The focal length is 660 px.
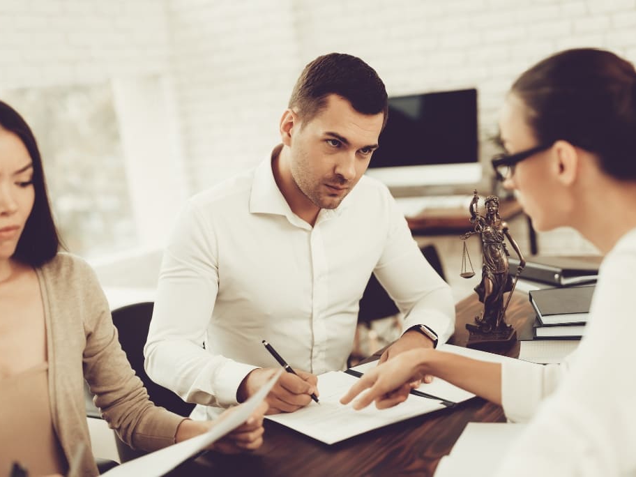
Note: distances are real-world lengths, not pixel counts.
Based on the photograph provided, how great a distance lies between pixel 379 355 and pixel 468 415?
389 millimetres

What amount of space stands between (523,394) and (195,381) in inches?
26.3

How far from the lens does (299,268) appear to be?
1.71m

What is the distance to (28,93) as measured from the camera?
370 centimetres

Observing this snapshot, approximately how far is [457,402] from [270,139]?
3.37 metres

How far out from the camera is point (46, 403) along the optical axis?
1264 mm

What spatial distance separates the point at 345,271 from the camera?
5.84 feet

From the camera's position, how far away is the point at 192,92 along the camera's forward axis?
4531mm

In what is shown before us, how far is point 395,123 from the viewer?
3977 millimetres

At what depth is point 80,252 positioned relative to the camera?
13.2ft

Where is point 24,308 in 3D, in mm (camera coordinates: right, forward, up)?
(-581, 1301, -139)

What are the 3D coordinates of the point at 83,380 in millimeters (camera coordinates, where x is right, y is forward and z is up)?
(-481, 1348, -291)

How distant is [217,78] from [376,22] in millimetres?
1124

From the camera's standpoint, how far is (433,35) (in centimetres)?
408

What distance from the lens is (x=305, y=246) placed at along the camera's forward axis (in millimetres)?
1723

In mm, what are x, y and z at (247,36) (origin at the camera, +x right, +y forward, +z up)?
(-461, 4330, 1328)

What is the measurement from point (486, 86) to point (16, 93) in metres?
2.73

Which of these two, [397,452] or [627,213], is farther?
[397,452]

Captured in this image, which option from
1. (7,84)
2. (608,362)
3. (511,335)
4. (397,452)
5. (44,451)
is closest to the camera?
(608,362)

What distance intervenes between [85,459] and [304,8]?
3720 millimetres

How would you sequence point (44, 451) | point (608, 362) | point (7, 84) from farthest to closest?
point (7, 84) → point (44, 451) → point (608, 362)

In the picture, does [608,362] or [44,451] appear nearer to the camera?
[608,362]

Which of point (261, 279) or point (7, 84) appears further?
point (7, 84)
